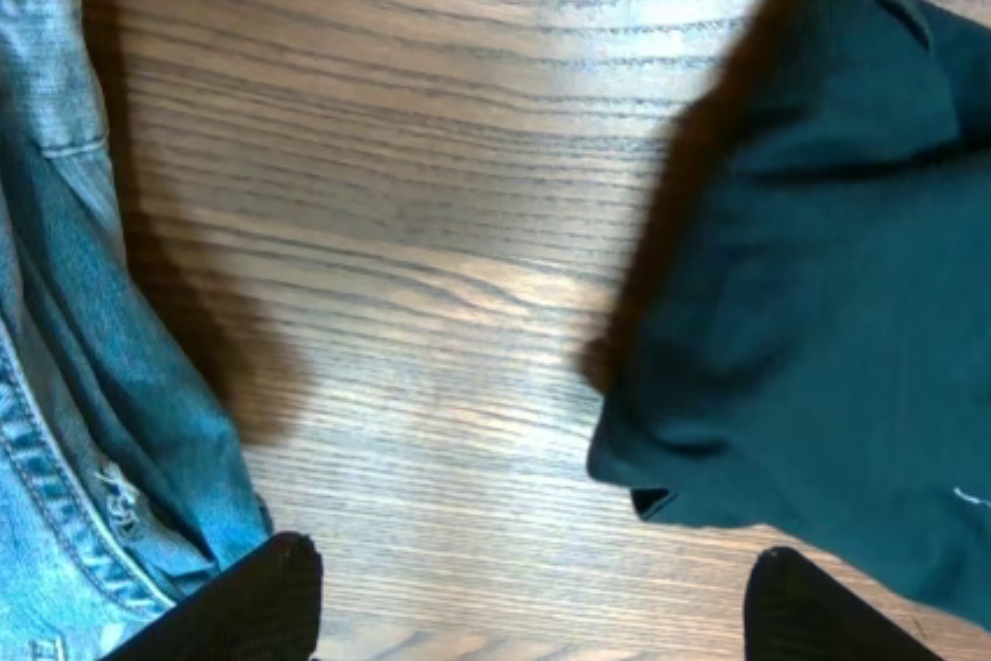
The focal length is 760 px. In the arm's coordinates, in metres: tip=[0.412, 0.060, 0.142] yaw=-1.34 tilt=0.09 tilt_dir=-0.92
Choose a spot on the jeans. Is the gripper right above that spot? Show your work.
Jeans: pixel (22, 492)
Spot straight below the gripper: (496, 220)
Error right in the image ~ -0.115 m
Error up in the image ~ -0.044 m
Image right, in the arm's axes = (cos(yaw), sin(yaw)) = (cos(-1.34), sin(-1.34)) = (0.229, -0.973)
Image up, in the arm's axes = (-sin(yaw), cos(yaw)) = (0.973, 0.229)
Move = error right * image right + error up * image up = -0.115 * (0.229, -0.973) + (-0.044) * (0.973, 0.229) = (-0.069, 0.102) m
Target = tip + move = (0.412, 0.060) + (-0.069, 0.102) = (0.343, 0.162) m
Distance to move = sqrt((-0.069)**2 + 0.102**2) = 0.123 m
Lined up (within 0.02 m)? 0.123 >= 0.02, so no
